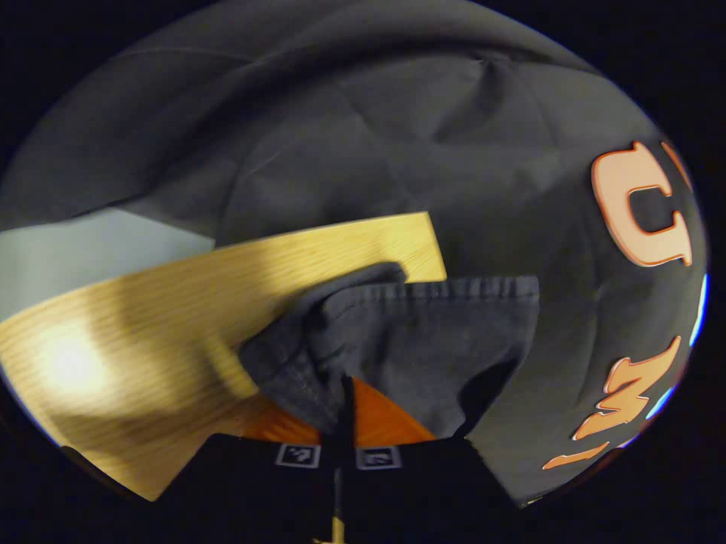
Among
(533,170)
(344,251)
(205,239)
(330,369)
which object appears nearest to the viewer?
(330,369)

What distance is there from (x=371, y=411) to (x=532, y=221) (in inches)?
21.67

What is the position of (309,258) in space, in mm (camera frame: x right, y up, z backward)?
(-33, 10, -148)

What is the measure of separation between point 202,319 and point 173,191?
26.07 inches

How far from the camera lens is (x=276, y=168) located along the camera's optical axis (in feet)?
1.63

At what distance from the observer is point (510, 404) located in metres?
0.44

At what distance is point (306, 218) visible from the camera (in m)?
0.60

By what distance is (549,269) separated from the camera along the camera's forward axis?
412 millimetres

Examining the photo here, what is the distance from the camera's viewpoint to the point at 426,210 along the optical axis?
1.836 ft

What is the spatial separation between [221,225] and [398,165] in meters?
0.56

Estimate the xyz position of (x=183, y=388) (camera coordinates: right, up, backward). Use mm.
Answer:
(-71, -53, -66)

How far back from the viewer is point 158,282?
68 millimetres

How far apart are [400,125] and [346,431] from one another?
1.844 feet

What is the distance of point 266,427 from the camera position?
0.245ft

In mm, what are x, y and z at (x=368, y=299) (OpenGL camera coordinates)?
(4, -21, -163)

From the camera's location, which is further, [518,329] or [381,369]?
[381,369]

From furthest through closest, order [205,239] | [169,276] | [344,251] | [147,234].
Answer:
1. [205,239]
2. [147,234]
3. [344,251]
4. [169,276]

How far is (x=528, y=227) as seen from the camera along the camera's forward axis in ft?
1.46

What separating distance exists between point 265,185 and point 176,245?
1.499 ft

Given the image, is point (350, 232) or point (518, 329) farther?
point (350, 232)

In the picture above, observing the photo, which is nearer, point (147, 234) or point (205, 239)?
point (147, 234)

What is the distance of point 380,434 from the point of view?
7.7cm

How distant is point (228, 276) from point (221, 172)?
1.865ft
